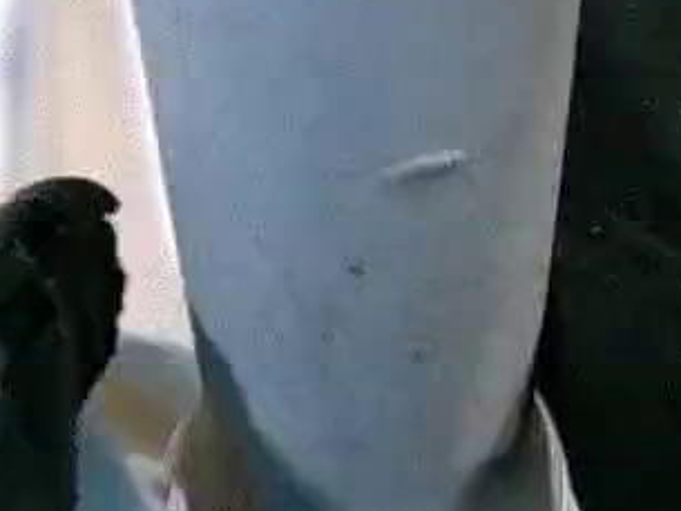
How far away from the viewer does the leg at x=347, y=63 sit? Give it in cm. About 5.6 centimeters.
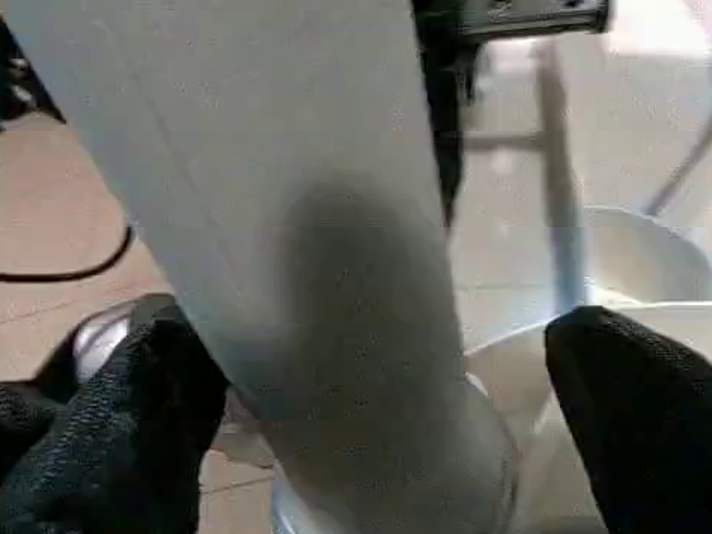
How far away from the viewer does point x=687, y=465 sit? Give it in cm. About 6.7 centimeters.
